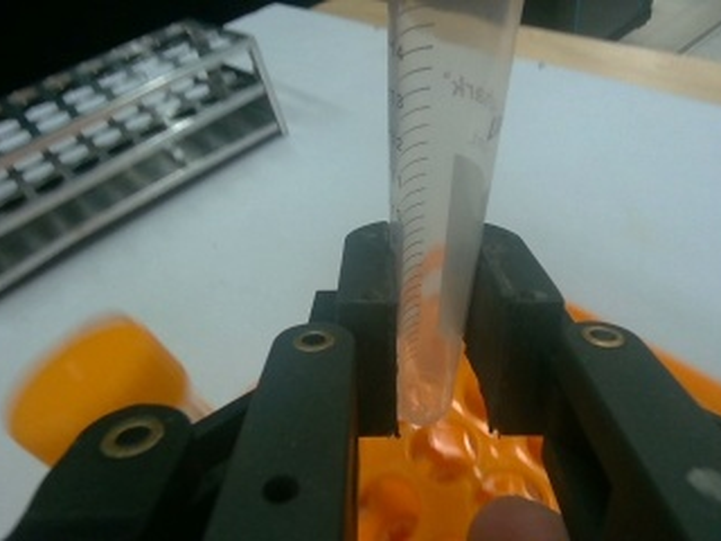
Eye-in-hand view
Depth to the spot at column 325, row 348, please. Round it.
3 inches
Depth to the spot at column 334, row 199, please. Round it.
12 inches
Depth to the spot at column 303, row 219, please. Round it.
12 inches
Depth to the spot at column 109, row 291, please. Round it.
12 inches
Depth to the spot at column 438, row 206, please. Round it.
3 inches
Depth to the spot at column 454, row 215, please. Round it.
3 inches
